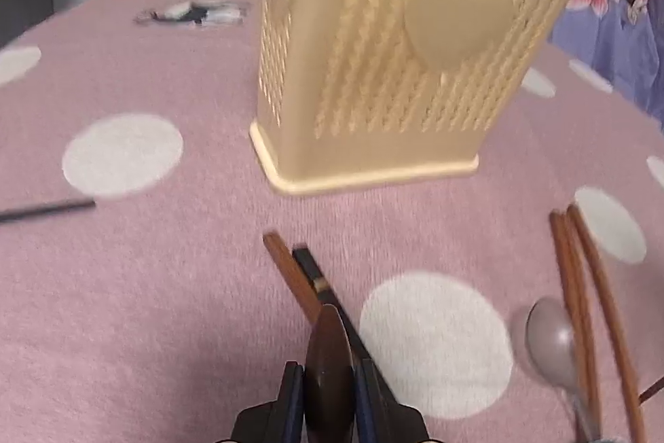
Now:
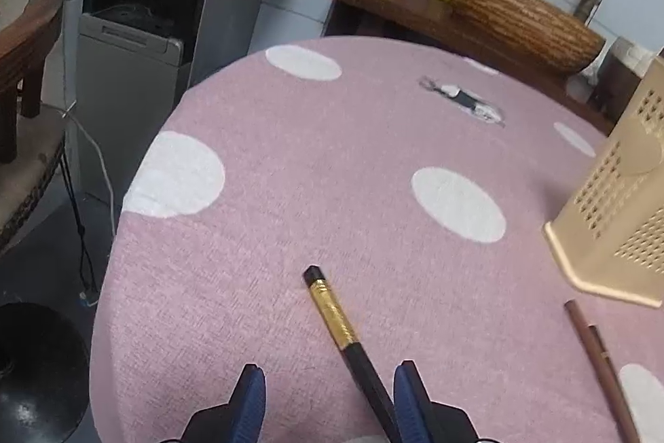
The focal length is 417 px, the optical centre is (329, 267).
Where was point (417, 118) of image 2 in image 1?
[108, 67]
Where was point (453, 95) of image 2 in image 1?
[178, 16]
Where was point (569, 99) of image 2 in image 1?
out of view
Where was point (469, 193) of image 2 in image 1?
[138, 131]
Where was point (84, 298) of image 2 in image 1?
out of view
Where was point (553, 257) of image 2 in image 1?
[257, 164]
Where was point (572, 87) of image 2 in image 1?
out of view
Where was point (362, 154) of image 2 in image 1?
[18, 149]
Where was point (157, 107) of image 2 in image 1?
out of view
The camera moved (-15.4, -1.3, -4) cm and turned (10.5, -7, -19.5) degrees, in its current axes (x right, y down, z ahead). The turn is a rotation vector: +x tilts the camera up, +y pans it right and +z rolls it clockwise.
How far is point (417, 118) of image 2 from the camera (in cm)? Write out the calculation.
Match in image 1: (108, 67)
Lens distortion: too large to triangulate
Estimated depth: about 33.1 cm
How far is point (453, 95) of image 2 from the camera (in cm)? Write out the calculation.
Match in image 1: (178, 16)
Lens distortion: too large to triangulate
Estimated depth: about 40.1 cm
